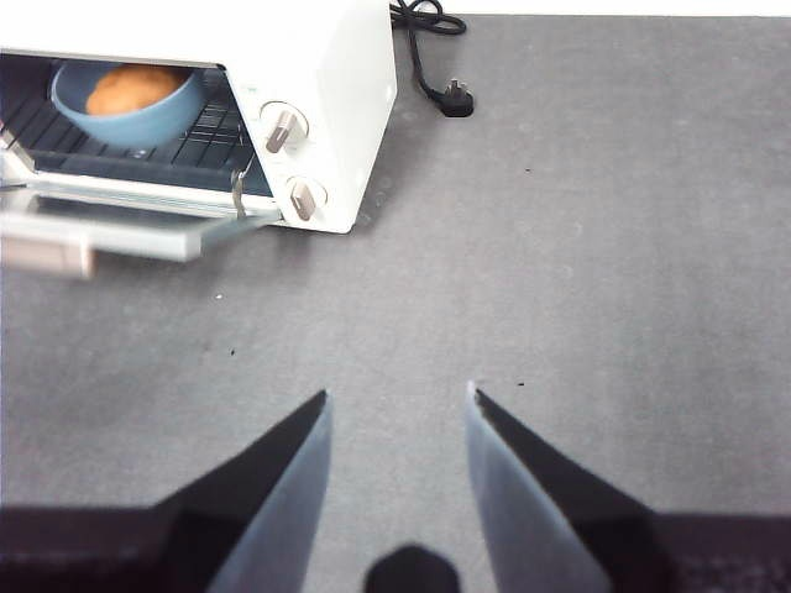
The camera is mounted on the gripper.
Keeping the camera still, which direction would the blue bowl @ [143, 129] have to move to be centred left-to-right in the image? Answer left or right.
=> Right.
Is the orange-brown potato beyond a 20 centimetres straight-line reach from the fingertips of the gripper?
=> Yes.
